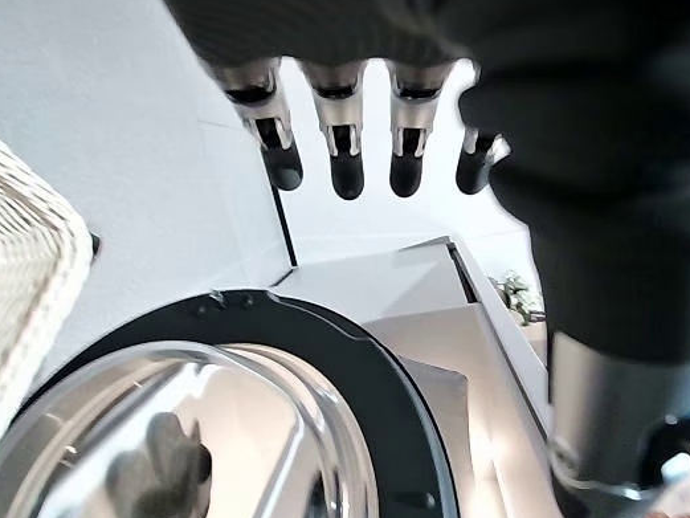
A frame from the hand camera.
Q1. What's the camera's distance to the spot at (547, 211)?
(A) 6.2 cm
(B) 3.3 cm
(C) 11.5 cm
A1. A

Q2. Give me the depth of the spot at (648, 315).
(A) 5.9 cm
(B) 3.2 cm
A2. A

Q3. Please report the distance between the lens and the spot at (395, 364).
(A) 34.2 cm
(B) 66.9 cm
(C) 8.9 cm
(D) 17.5 cm
A3. A

Q4. For the log: distance between the spot at (203, 302) and the spot at (33, 54)?
(A) 113.5 cm
(B) 64.7 cm
A4. B

Q5. Please report the distance between the lens and the spot at (74, 121).
(A) 82.5 cm
(B) 41.8 cm
A5. A

